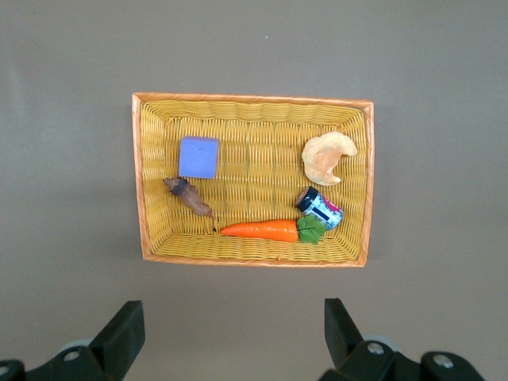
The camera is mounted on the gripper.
What two moves in the plane perpendicular to the gripper's axis would put the TCP in line with the basket at (263,132)? [cm]
Answer:
right 2.9 centimeters and up 11.9 centimeters
Would moving the gripper 100 centimeters in its pointing direction leave it still before the basket at (263,132)? Reply YES or NO.
Answer:
NO
